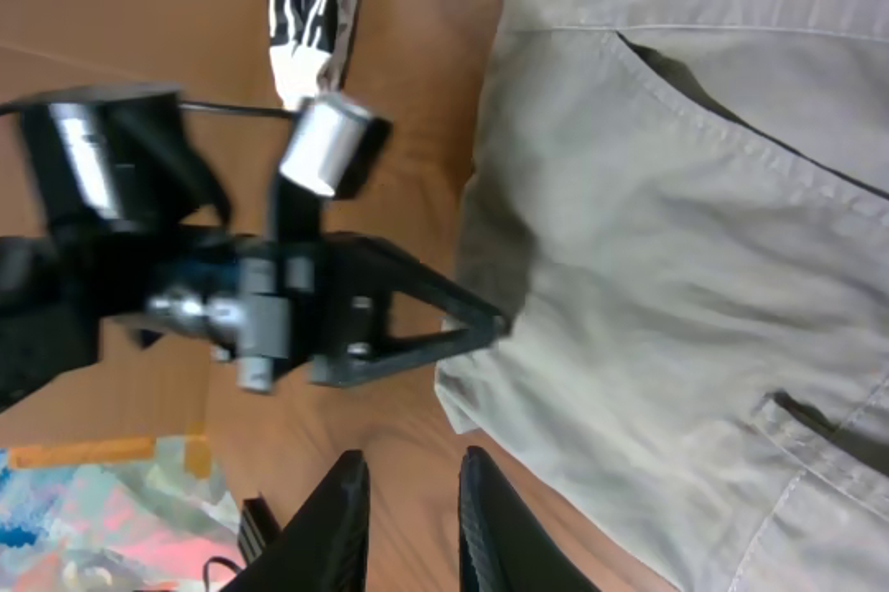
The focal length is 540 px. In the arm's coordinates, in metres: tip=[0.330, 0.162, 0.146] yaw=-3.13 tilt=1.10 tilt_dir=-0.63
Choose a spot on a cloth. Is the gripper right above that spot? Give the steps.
Cloth: at (703, 235)
Where the gripper would land: (754, 441)
Offset right in the image ≈ -0.016 m
Offset up in the image ≈ 0.067 m
Image right, in the arm's axes = (cos(yaw), sin(yaw)) = (cos(-3.13), sin(-3.13)) = (-1.000, -0.012)
Image up, in the arm's axes = (-sin(yaw), cos(yaw)) = (0.012, -1.000)
Move = offset right · image right + offset up · image up = -0.016 · (-1.000, -0.012) + 0.067 · (0.012, -1.000) = (0.017, -0.067) m
New position = tip + move = (0.330, 0.162) + (0.017, -0.067) = (0.347, 0.095) m
Distance to move = √(0.017² + (-0.067)²) = 0.069 m
Lined up (within 0.02 m)? 0.069 ≥ 0.02, so no
